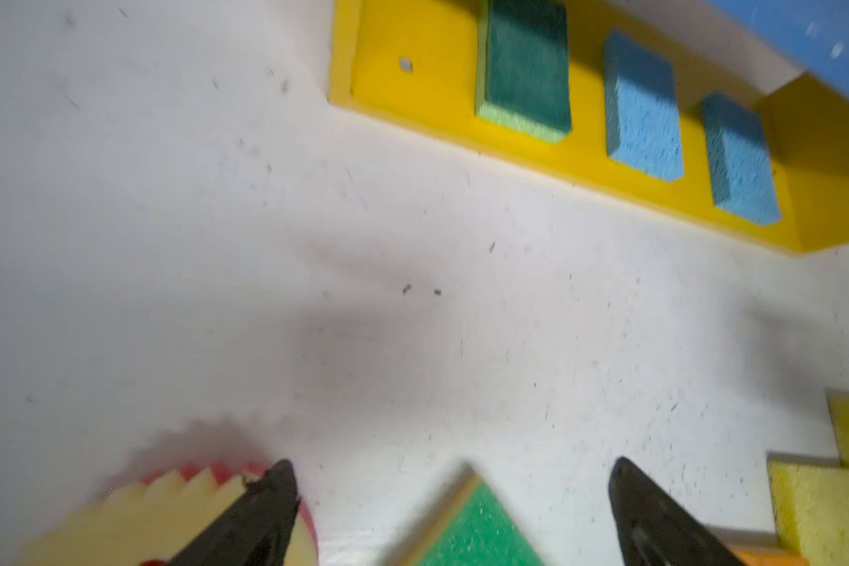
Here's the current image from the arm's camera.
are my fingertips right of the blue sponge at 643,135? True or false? false
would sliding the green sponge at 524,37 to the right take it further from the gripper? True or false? true
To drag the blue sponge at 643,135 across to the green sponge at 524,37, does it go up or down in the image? up
